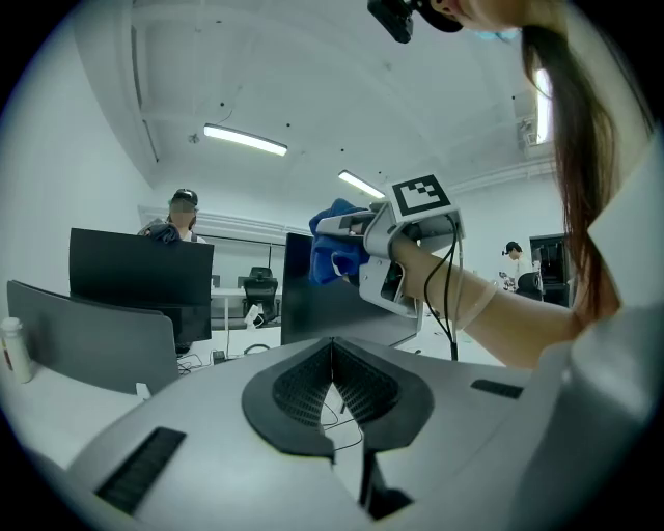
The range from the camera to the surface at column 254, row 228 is 290 centimeters.
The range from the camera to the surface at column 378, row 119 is 188 centimeters.
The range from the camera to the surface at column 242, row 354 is 59 centimeters.
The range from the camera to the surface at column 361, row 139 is 231 centimeters.
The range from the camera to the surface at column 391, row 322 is 52 centimeters.
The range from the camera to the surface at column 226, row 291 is 231 centimeters.
